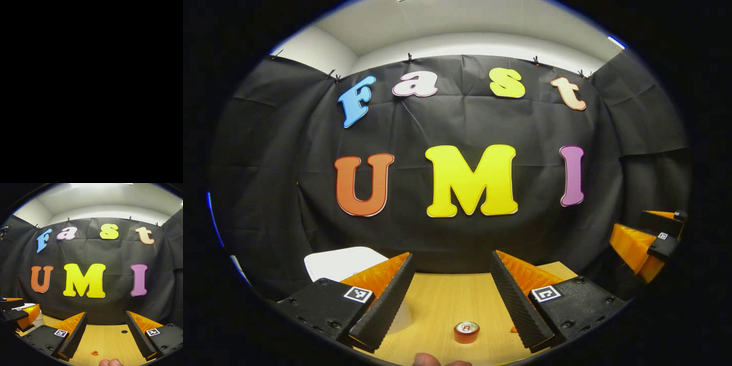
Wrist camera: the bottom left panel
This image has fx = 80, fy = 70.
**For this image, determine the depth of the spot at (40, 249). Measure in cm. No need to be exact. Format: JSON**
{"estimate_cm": 75}

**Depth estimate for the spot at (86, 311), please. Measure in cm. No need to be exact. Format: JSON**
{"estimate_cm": 61}

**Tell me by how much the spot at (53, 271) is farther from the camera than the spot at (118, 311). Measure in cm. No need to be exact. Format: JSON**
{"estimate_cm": 11}

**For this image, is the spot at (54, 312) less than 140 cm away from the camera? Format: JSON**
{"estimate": true}

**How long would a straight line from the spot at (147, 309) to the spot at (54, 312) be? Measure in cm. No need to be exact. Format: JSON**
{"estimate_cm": 85}

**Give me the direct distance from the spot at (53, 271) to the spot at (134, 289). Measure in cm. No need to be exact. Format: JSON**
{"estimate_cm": 71}

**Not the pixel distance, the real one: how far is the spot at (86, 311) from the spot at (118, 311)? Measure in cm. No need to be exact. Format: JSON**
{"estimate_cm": 26}

